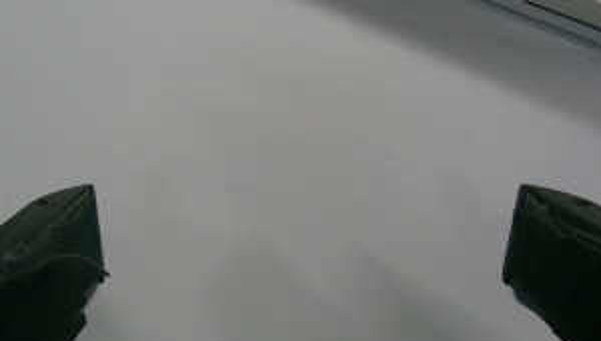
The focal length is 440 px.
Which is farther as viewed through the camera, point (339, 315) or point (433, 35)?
point (433, 35)

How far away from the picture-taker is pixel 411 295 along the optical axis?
0.13 m

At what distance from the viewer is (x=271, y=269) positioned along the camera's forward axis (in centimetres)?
13.1

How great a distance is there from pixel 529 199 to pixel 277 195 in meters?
0.08

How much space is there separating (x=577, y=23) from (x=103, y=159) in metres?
0.19

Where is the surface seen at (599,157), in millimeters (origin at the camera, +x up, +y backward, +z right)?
(4, -158, 102)

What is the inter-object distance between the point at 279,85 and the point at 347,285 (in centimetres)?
8.2

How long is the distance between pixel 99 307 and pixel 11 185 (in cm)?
5.8

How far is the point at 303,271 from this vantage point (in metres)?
0.13

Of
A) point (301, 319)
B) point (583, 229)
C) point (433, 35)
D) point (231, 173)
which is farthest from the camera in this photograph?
point (433, 35)

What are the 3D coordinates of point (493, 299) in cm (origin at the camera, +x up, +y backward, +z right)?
(-3.7, -13.0, 5.5)

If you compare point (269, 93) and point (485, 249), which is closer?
point (485, 249)

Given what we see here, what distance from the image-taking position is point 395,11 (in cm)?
19.4

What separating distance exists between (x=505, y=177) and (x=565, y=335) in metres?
0.08

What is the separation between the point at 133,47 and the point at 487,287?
0.16m

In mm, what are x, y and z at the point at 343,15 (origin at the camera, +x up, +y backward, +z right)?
(67, -192, 18)

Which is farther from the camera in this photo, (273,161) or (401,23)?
(401,23)

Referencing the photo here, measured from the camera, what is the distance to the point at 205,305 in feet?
0.41

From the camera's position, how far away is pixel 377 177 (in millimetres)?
150

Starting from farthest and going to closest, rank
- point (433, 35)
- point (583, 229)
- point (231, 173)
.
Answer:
point (433, 35) > point (231, 173) > point (583, 229)

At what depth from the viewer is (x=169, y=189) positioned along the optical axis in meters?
0.14

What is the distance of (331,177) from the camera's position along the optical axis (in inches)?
5.87

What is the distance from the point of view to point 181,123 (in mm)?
159
